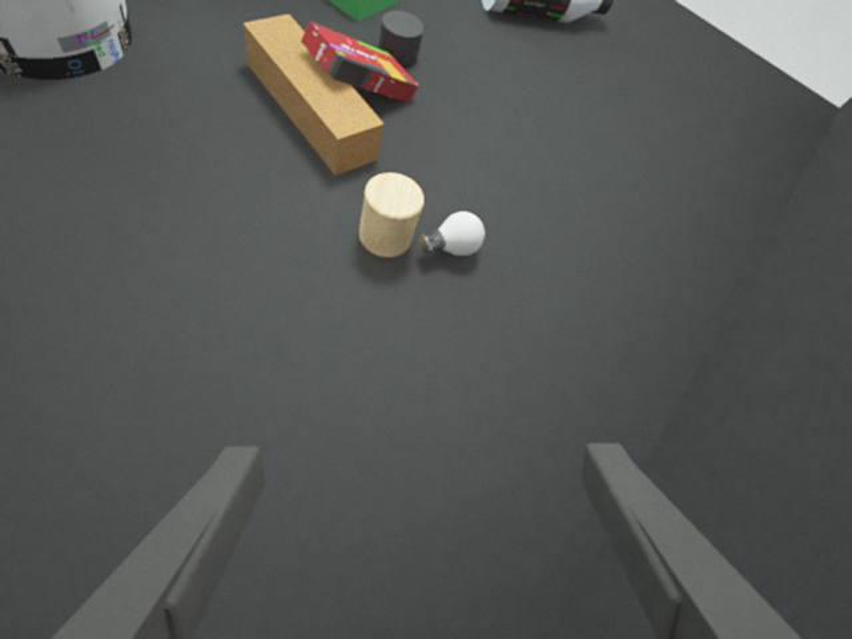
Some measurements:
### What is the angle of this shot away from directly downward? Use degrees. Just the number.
31

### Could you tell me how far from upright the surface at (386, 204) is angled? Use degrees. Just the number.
89

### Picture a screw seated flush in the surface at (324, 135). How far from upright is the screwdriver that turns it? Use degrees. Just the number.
89

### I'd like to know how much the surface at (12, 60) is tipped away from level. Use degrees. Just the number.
86

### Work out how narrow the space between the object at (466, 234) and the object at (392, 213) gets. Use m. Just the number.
0.005

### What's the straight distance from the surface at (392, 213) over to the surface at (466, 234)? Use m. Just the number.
0.058

